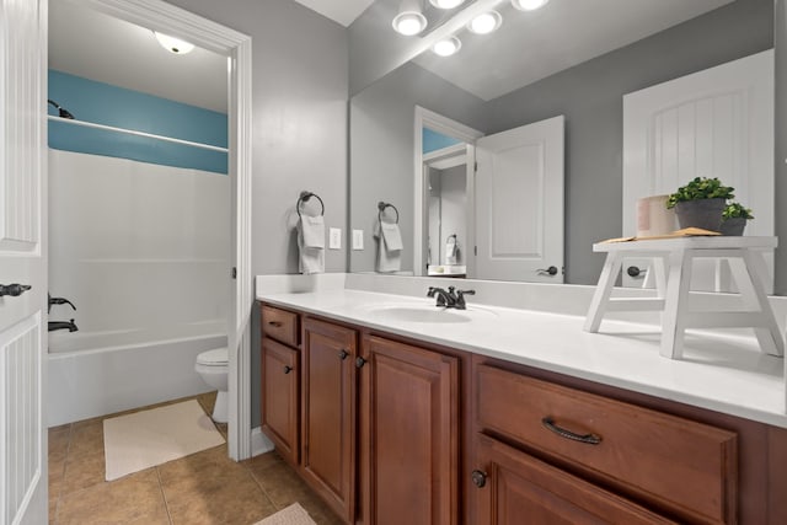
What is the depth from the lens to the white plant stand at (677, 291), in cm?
66.1
